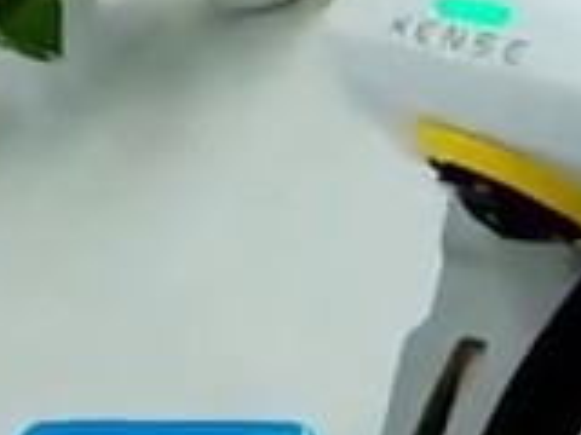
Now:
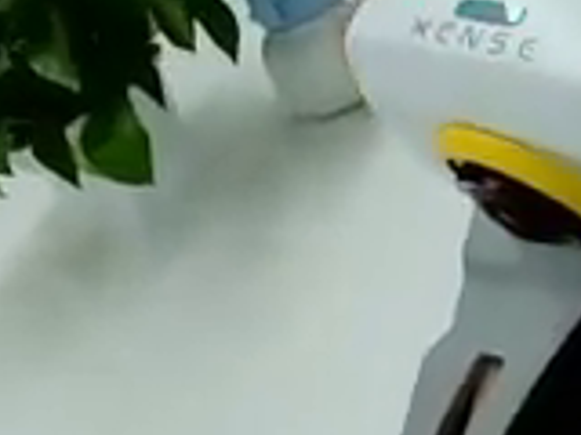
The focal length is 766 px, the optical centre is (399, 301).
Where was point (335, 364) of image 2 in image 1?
[223, 245]
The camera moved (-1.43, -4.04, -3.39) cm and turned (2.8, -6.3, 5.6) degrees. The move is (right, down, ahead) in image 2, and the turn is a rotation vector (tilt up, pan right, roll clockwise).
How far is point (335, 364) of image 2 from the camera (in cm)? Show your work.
In image 1: (223, 245)
Lens distortion: small
Corrected for the turn = (223, 245) rotated by (-2.8, 6.3, -5.6) degrees = (307, 296)
Shift in y = 296 - 364 = -68 px
Pixels from centre = 296 - 301 = -5 px
Depth = (focal length * move down - pixels from centre * move ahead) / shift = (766 * (-4.04) - (-5) * (-3.39)) / (-68) = (-3094.64 - 16.95) / (-68) = -3111.59 / (-68) = 45.8 cm
